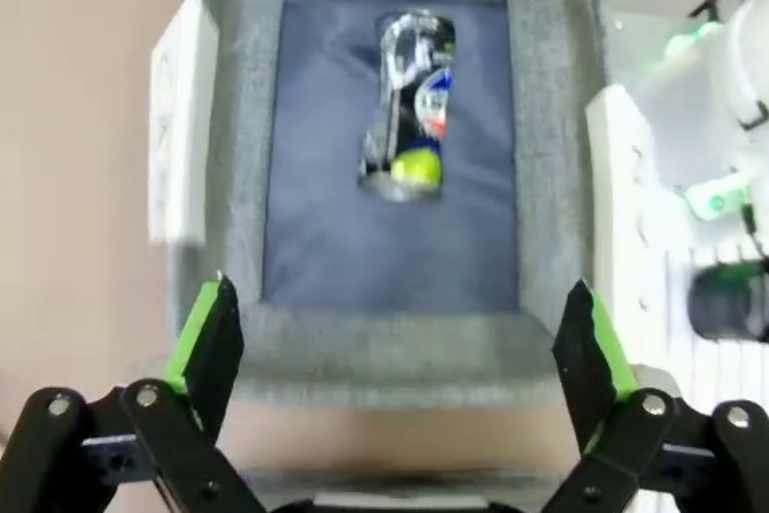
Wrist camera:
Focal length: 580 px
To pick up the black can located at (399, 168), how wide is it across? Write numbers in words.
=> Four centimetres.
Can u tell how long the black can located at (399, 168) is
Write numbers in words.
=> Twelve centimetres.
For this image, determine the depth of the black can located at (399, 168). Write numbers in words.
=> Thirty-three centimetres.
